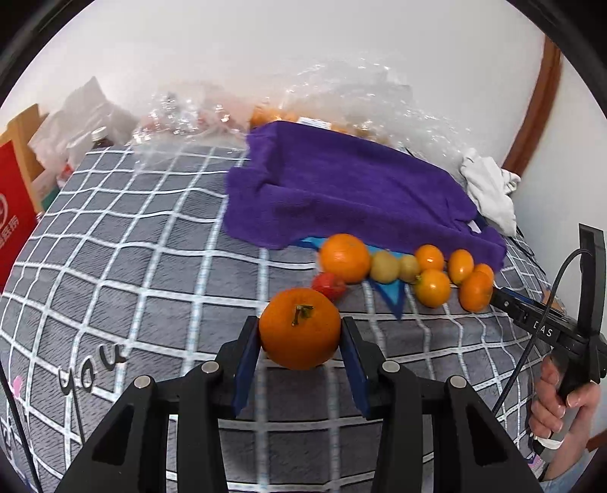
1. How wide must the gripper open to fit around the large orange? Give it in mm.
37
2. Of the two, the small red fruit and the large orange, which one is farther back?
small red fruit
